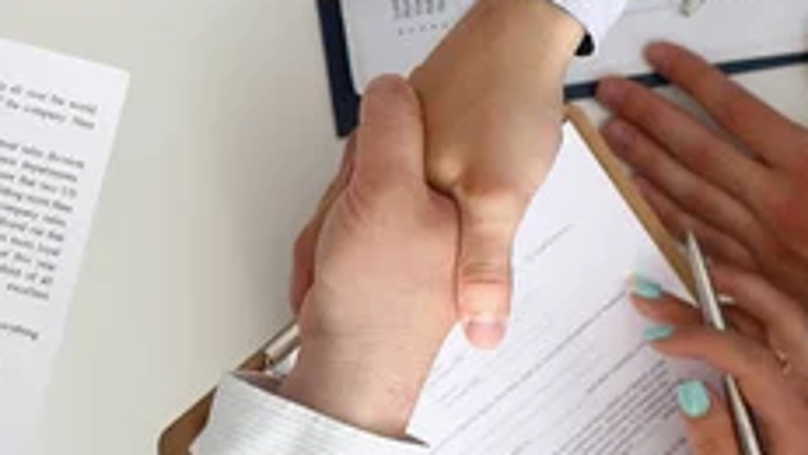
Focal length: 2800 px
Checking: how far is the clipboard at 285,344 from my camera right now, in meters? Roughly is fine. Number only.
1.28

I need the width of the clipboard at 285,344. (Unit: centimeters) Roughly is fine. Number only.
25

